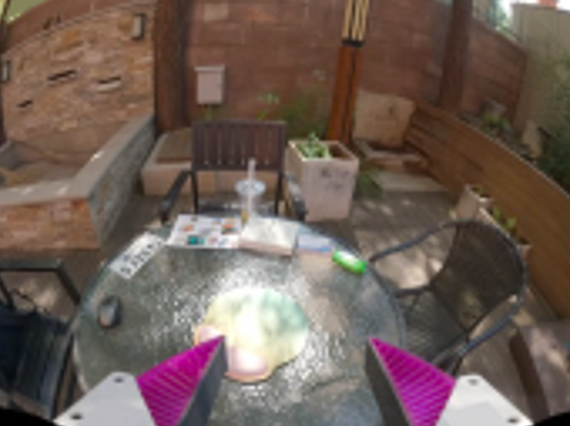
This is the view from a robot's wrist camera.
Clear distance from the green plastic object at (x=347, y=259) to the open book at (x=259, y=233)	11.0 centimeters
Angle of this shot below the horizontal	31°
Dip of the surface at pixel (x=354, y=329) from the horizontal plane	0°
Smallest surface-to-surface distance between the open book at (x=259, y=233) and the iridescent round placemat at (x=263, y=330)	15.0 centimeters
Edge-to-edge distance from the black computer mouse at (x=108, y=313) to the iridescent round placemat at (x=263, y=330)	17.8 centimeters
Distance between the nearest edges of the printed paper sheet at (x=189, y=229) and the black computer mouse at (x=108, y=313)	25.6 centimeters
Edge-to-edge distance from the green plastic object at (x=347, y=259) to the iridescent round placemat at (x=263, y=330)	18.6 centimeters
